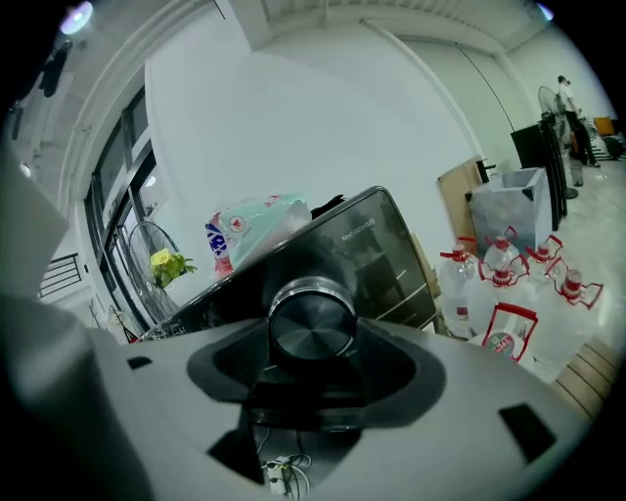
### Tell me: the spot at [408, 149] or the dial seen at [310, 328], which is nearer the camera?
I'd say the dial seen at [310, 328].

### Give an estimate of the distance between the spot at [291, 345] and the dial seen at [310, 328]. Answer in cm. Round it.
It's about 2 cm.

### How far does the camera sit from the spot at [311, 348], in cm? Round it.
Estimated at 9 cm.

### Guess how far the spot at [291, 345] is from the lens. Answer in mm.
Depth: 91 mm.

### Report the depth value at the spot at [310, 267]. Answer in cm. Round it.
Its depth is about 11 cm.

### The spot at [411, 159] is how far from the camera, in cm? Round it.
Its depth is about 75 cm.

